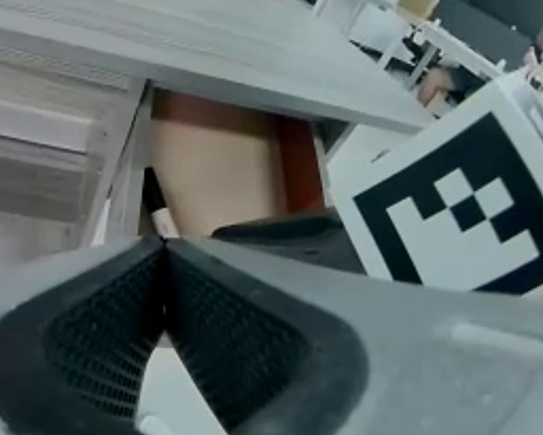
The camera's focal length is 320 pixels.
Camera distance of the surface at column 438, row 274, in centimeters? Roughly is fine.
10
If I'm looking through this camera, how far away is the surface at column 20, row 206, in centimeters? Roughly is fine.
46
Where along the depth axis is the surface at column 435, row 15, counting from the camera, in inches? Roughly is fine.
84
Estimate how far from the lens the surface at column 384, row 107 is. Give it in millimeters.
283
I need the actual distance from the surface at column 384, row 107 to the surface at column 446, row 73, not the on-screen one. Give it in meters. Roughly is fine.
2.70
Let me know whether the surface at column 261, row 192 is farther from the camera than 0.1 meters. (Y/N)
Y
